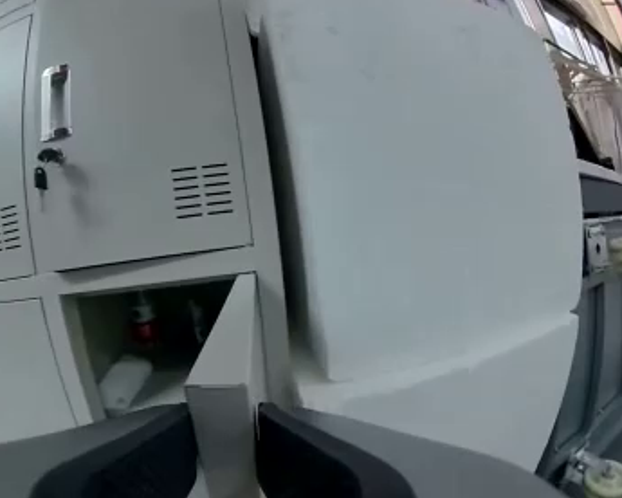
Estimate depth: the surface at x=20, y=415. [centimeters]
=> The surface at x=20, y=415 sits about 21.8 centimeters away.
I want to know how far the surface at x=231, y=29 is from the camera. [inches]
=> Around 11.6 inches.
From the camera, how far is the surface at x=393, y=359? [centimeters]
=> Its depth is about 31.8 centimeters.
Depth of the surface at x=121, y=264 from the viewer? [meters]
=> 0.269 meters or so.
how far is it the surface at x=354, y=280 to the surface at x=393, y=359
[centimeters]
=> Best guess: 11.0 centimeters.
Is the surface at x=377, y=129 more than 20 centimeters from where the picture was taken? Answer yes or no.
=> Yes
